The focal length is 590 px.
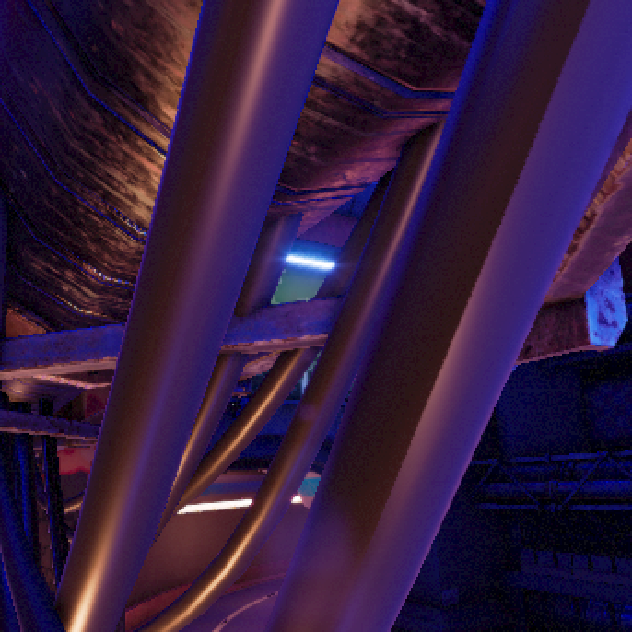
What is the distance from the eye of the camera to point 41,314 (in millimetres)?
3005

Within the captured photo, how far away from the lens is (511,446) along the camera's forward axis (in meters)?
27.5

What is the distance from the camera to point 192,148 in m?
0.98

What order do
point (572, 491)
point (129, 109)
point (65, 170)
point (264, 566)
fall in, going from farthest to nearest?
point (264, 566)
point (572, 491)
point (65, 170)
point (129, 109)

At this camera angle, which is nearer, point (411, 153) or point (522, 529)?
point (411, 153)

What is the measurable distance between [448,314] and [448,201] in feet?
0.44

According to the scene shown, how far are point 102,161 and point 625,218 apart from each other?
1358mm

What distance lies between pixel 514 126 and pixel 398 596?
27.3 inches

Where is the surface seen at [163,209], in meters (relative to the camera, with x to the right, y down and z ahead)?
(-0.26, -0.18, 1.04)

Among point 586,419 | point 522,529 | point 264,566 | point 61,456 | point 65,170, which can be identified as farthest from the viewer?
point 264,566

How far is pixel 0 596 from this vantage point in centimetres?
334

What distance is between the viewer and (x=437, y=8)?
43.7 inches

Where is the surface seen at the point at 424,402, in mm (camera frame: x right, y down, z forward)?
(143, 118, 770)

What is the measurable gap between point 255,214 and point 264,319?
0.99 m

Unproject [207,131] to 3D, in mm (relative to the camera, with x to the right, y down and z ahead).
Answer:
(-171, -282, 960)

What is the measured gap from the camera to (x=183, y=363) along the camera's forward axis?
114 cm

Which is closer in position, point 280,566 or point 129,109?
point 129,109

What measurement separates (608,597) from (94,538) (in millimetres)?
25622

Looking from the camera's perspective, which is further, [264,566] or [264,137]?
[264,566]

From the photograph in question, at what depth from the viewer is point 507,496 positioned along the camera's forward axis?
24797 mm

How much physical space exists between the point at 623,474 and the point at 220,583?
23128 millimetres

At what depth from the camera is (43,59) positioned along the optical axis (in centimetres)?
160

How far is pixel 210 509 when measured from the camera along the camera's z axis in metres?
57.9
